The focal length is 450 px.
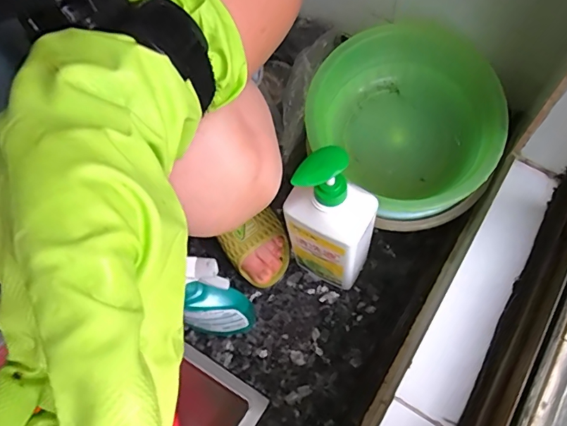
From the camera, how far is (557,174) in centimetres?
56.4

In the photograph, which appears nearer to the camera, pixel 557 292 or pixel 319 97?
pixel 557 292

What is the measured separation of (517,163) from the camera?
0.583 metres

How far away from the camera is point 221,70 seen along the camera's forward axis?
234 millimetres

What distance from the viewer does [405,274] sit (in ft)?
2.240

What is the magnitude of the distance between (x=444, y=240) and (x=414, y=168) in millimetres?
114

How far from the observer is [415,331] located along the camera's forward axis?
0.584 metres

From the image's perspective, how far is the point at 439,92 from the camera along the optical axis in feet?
2.139

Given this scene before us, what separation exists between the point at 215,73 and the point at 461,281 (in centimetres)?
48.5

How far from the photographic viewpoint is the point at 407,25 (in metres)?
0.679

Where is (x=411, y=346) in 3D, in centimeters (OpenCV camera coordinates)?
(16.8, 17.4, 57.5)

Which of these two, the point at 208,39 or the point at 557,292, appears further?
the point at 557,292

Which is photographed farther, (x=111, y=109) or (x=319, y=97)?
(x=319, y=97)

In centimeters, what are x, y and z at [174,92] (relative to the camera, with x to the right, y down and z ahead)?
(-4.5, -5.1, 19.8)

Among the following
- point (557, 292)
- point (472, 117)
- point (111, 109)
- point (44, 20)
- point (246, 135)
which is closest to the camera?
point (111, 109)

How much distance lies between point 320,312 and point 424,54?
415 mm

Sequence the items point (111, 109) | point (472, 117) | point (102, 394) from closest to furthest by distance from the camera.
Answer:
point (102, 394)
point (111, 109)
point (472, 117)

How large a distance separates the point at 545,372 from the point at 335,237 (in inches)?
9.70

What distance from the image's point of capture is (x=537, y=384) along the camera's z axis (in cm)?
41.3

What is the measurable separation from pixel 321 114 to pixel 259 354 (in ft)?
1.153

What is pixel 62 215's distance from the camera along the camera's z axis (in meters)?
0.136

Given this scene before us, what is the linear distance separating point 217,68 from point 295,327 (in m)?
0.502

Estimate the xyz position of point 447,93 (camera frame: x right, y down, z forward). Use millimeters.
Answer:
(240, -174, 642)
